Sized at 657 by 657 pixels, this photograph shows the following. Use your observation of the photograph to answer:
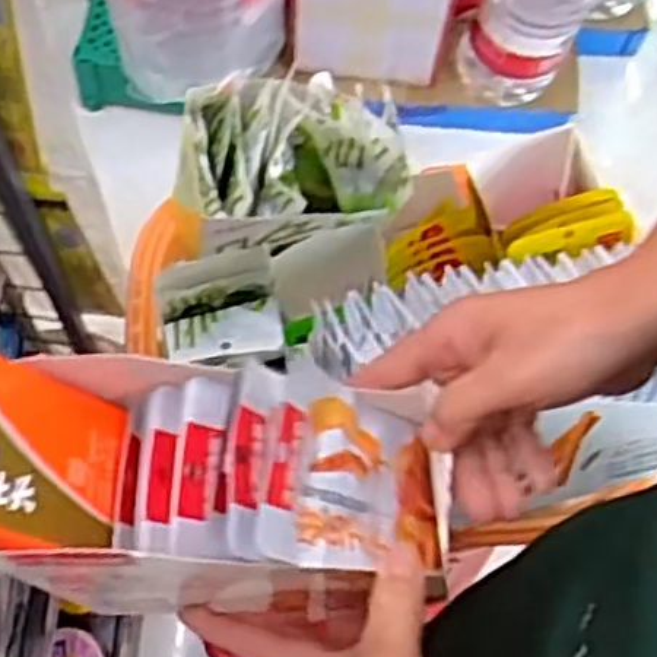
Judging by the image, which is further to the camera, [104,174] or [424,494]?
[104,174]

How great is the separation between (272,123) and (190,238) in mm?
169

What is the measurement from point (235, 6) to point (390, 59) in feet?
0.969

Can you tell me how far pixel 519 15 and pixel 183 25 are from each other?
19.61 inches

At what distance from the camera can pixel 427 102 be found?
1.630 meters

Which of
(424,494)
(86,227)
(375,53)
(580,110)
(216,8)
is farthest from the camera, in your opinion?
(580,110)

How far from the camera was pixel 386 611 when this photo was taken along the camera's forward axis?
376 millimetres

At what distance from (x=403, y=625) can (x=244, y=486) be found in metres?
0.081

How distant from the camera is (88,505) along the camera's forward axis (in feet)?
1.309

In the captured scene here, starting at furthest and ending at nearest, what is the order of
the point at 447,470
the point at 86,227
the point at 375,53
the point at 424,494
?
the point at 375,53
the point at 86,227
the point at 424,494
the point at 447,470

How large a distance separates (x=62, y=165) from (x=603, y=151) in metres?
1.314

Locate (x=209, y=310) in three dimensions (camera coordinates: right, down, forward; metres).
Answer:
(-0.093, -0.014, 0.751)

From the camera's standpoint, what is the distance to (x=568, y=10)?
1436 mm

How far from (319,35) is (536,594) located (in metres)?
1.139

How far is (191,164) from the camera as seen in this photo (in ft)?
2.169

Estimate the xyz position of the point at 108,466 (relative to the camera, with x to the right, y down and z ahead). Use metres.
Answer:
(-0.096, 0.060, 0.412)

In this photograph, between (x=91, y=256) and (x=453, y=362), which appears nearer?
(x=453, y=362)

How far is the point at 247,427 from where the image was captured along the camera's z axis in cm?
37.8

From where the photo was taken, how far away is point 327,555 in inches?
15.24

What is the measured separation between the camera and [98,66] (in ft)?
5.072

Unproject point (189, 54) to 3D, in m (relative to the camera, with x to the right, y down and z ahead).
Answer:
(-0.203, -0.397, 1.401)

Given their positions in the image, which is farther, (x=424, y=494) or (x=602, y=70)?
(x=602, y=70)

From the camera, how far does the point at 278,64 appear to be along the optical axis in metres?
1.545
